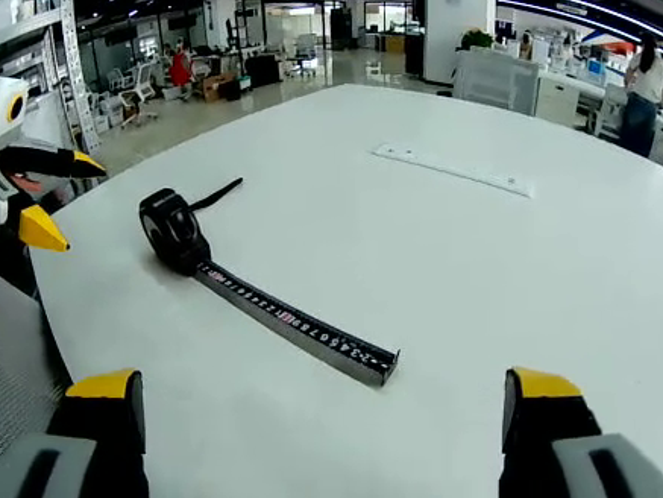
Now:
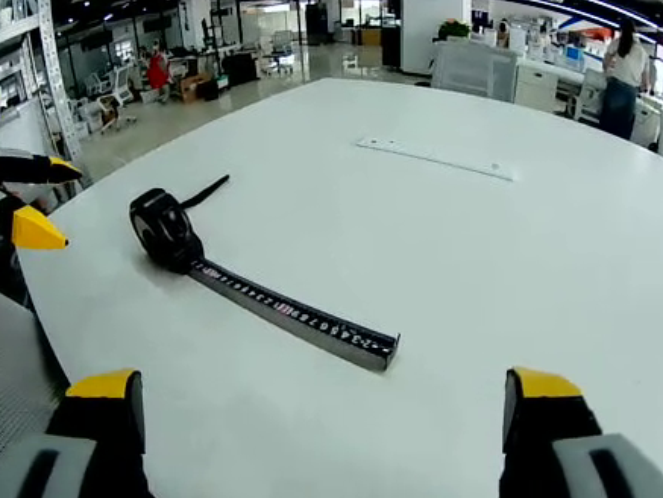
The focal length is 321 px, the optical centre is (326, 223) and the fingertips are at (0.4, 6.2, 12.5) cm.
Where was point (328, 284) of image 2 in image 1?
[333, 292]
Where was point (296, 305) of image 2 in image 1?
[298, 315]
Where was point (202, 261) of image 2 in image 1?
[208, 264]
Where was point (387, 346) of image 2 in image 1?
[385, 361]
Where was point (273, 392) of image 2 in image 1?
[269, 400]
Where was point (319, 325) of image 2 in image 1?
[319, 336]
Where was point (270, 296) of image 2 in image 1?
[273, 304]
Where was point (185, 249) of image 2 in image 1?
[192, 251]
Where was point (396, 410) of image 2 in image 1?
[396, 423]
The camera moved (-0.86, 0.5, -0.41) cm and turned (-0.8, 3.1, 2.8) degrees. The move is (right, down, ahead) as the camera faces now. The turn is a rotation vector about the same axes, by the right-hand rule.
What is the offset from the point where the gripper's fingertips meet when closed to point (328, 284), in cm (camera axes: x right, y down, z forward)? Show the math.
Match in image 1: (333, 292)
Lens distortion: small
With the camera's turn undone = (333, 292) rotated by (0.8, -3.1, -2.8) degrees = (319, 287)
Parallax in x = 319 - 328 = -9 px, too small to triangulate
Depth ≈ 31.4 cm
Right of the camera = (x - centre x) × depth / focal length = (328 - 326) × 31.4 / 321 = 0.2 cm
Down from the camera = (y - centre y) × depth / focal length = (284 - 223) × 31.4 / 321 = 6.0 cm
From the fingertips = (right, down, depth) - fingertips = (0.2, 6.0, 31.4) - (0.4, 6.2, 12.5) = (-0.2, -0.2, 18.9) cm
Is that point where the fingertips would close? no
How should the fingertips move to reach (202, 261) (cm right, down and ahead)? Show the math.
Match in image 1: (208, 264)
Lens distortion: too large to triangulate
Depth ≈ 33.9 cm
Right of the camera ≈ -13.9 cm
Down from the camera ≈ 4.3 cm
From the fingertips = (right, down, depth) - fingertips = (-13.9, 4.3, 33.9) - (0.4, 6.2, 12.5) = (-14.3, -1.9, 21.4) cm
Is that point where the fingertips would close? no
